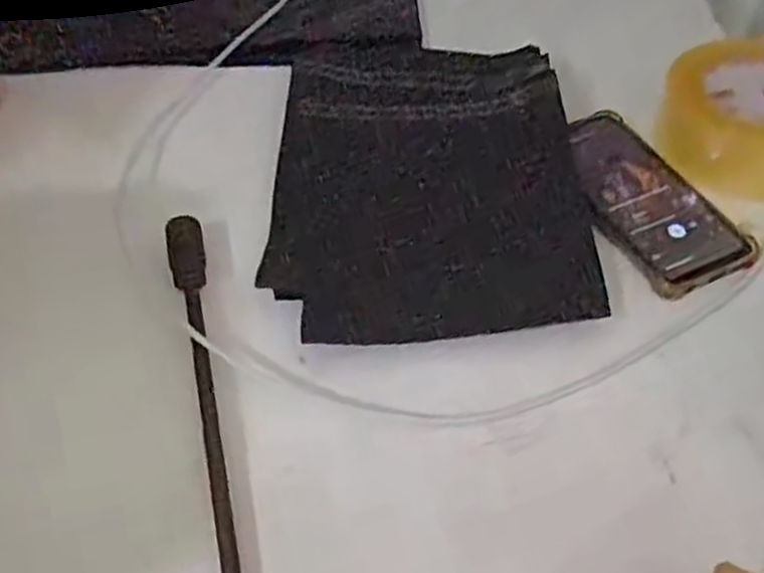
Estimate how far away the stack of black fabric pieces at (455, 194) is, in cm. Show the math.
Edges: (256, 279), (605, 281)
Actual size ~ 24.6 cm
Size in the image = sqrt((605 - 256)**2 + (281 - 279)**2) = 349 px
Focal length ~ 800 px
Distance from the camera = focal length * actual size / size in the image = 800 * 24.6 / 349 = 56.4 cm
